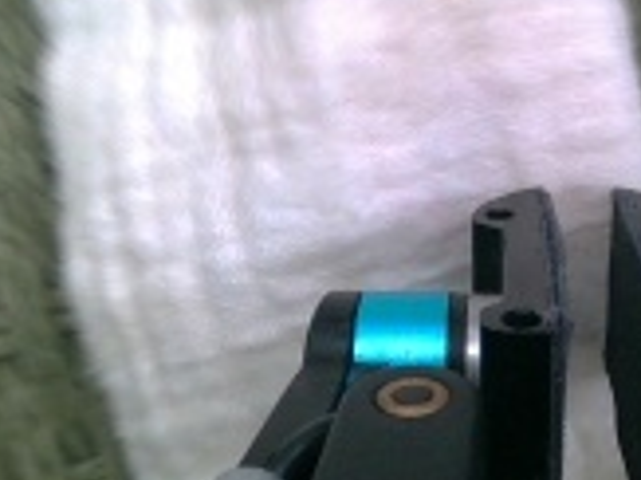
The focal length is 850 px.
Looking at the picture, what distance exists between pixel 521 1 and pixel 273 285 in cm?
5.7

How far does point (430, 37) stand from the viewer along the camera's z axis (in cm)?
12.7

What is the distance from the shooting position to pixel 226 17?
12.9cm

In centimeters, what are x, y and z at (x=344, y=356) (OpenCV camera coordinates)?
(0.3, 1.1, 8.3)

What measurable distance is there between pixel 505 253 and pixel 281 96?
52mm

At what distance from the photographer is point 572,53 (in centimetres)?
12.5

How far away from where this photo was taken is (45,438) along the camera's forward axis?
13.3cm

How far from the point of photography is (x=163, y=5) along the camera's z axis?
0.424ft

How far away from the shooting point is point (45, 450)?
0.133m

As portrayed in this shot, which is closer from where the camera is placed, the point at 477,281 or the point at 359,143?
the point at 477,281

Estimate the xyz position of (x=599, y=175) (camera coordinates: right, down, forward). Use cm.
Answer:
(4.3, -1.0, 12.6)

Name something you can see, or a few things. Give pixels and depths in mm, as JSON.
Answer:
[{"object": "towel", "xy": [312, 64], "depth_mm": 128}]

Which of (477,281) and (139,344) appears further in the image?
(139,344)

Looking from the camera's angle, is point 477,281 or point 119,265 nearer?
point 477,281

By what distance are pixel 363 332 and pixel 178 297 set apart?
0.178 feet

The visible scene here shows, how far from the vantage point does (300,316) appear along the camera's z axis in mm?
131

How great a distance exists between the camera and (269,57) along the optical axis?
12.9cm
